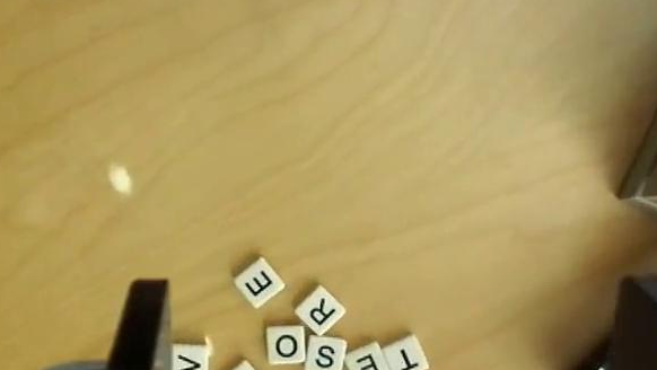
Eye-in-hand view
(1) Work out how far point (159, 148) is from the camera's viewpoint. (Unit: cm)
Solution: Looks like 39.2 centimetres.
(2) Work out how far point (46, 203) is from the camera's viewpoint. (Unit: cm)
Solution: Looks like 38.7 centimetres.
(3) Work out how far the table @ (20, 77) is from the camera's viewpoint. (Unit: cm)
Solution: Looks like 37.8 centimetres.
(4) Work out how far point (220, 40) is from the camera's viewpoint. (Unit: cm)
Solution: Looks like 39.0 centimetres.
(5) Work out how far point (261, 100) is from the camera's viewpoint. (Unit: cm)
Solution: Looks like 39.6 centimetres.
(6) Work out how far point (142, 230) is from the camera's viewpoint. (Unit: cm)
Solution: Looks like 39.5 centimetres.
